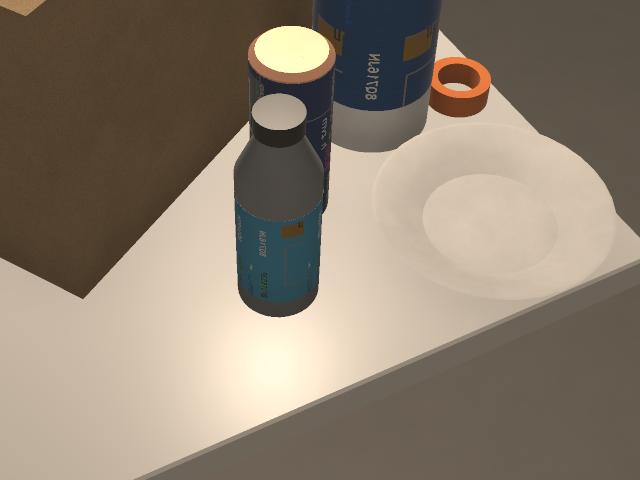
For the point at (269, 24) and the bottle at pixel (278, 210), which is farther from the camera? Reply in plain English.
The point at (269, 24) is further away.

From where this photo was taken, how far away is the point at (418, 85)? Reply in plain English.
The point at (418, 85) sits about 774 mm away.

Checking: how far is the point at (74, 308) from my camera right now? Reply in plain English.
About 702 mm.

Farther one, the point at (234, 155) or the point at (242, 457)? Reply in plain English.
The point at (234, 155) is the more distant one.

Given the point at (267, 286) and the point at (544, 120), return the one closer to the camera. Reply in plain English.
Pretty sure it's the point at (267, 286).

